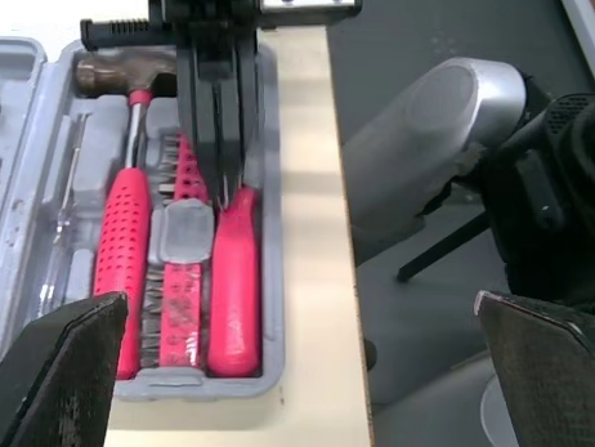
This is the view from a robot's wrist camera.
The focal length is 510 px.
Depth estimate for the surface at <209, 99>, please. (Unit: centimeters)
About 21 centimeters.
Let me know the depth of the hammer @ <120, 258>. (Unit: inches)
That's 8 inches.
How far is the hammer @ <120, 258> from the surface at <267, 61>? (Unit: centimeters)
Best guess: 14 centimeters.
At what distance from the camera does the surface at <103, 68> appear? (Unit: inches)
Looks like 11 inches.
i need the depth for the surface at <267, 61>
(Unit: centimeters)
Maybe 28 centimeters.
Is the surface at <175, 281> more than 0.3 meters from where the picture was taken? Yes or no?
no
